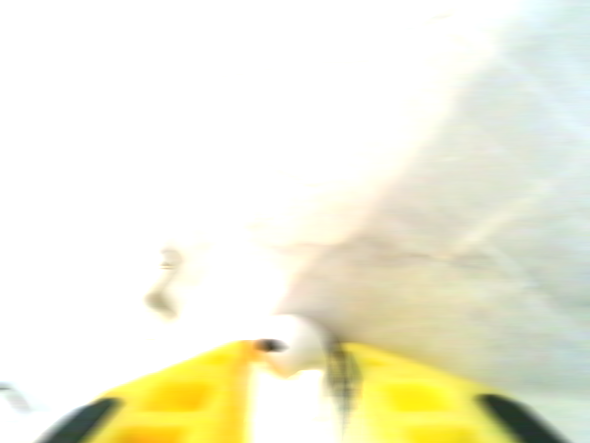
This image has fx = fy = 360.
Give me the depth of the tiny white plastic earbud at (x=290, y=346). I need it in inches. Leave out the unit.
3.3
